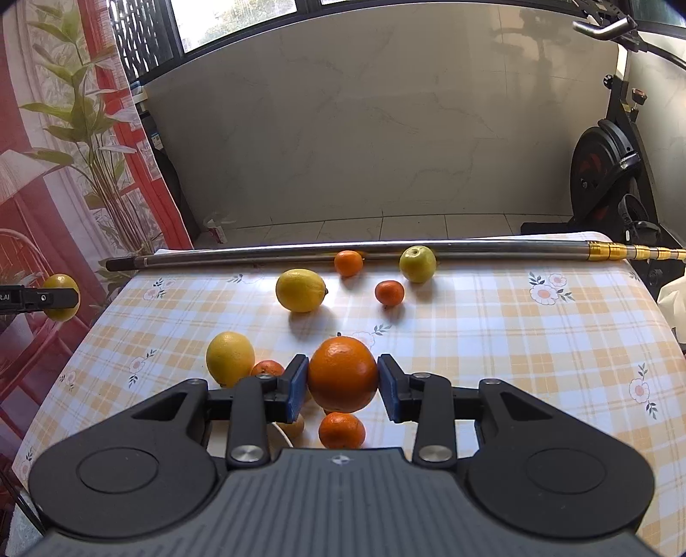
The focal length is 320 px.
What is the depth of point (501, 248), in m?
0.404
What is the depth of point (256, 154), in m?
1.423
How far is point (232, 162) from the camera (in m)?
1.474
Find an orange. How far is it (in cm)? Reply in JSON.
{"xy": [344, 374], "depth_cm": 12.2}
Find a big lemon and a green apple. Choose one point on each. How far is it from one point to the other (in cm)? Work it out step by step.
Big lemon: at (301, 288), depth ≈ 37.9 cm
Green apple: at (418, 262), depth ≈ 38.8 cm
Offset in the image plane ≈ 14.6 cm
Depth offset = 38.8 − 37.9 = 0.9 cm
Total distance = √(offset in the image plane² + depth offset²) = √(14.6² + 0.9²) = 14.6 cm
